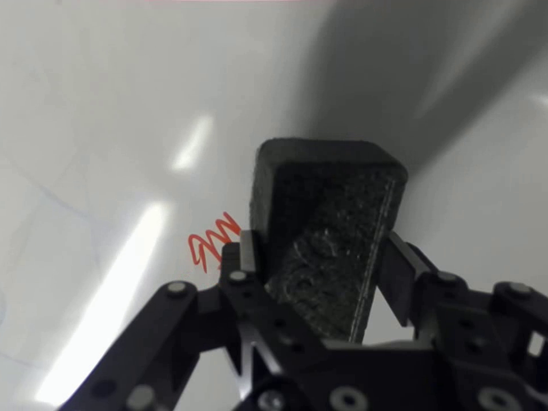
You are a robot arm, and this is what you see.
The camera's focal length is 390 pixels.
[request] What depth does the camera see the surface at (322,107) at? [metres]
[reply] About 0.180 m from the camera.
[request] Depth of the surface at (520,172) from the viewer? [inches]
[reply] I'd estimate 7.5 in.
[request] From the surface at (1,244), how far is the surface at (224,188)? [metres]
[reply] I get 0.131 m.
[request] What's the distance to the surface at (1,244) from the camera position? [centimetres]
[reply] Roughly 20.7 cm from the viewpoint.
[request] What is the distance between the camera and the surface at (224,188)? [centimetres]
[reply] Close to 19.9 cm.
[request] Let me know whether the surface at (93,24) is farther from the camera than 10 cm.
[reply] yes
